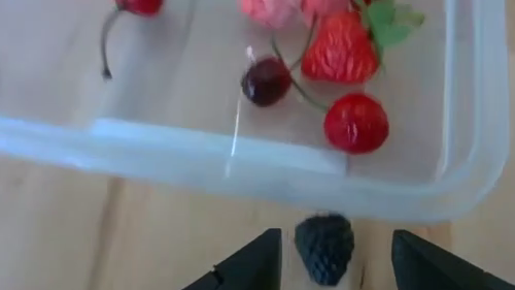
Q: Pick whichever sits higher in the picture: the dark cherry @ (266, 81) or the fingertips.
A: The dark cherry @ (266, 81)
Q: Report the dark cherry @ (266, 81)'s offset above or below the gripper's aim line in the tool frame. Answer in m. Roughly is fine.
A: Up by 0.05 meters
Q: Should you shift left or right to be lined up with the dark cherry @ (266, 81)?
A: Left
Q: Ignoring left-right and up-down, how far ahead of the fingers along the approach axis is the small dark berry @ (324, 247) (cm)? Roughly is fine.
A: 1 centimeter
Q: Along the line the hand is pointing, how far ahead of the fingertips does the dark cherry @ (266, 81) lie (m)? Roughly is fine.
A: 0.05 meters
